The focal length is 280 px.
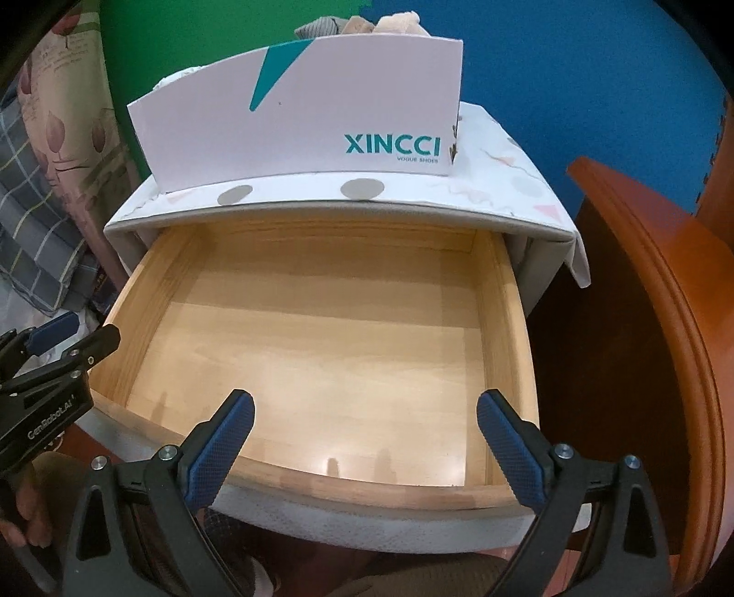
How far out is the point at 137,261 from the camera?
0.269 meters

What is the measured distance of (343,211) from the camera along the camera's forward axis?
0.607 ft

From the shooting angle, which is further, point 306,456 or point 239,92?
point 306,456

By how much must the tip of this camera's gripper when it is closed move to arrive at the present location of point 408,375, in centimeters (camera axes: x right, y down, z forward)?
(3.6, 2.2, 12.6)

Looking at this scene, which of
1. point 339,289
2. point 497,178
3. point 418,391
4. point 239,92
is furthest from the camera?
point 339,289

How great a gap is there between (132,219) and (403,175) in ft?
0.878

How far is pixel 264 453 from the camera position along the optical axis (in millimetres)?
214

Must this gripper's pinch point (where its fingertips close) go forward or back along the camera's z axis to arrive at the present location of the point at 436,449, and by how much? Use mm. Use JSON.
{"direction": "forward", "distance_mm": 84}

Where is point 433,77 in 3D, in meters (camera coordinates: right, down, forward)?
(0.044, -0.153, 0.135)

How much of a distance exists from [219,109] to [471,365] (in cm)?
31.8

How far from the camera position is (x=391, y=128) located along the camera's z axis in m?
0.171

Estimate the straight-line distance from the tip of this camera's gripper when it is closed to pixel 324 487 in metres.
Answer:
0.069

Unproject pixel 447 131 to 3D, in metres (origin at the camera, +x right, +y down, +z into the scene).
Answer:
(0.058, -0.129, 0.167)

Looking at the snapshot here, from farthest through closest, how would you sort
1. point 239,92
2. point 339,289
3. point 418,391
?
point 339,289, point 418,391, point 239,92

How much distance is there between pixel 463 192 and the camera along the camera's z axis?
0.609ft

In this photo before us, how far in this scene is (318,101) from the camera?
0.515 ft

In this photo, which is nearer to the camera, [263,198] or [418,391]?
[263,198]

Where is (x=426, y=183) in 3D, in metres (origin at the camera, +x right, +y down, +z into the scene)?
(0.044, -0.095, 0.192)

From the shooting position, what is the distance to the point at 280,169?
0.672 ft

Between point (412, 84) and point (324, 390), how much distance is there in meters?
0.256

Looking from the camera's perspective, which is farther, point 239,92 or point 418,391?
point 418,391

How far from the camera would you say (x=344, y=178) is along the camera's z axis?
0.649 feet

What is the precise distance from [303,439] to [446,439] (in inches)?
4.82

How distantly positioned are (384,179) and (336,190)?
38mm

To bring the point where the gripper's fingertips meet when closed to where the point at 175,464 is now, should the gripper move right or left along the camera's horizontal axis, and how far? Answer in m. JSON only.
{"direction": "left", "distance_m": 0.055}

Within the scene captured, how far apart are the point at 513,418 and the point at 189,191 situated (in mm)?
299

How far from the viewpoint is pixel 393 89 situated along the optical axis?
146mm
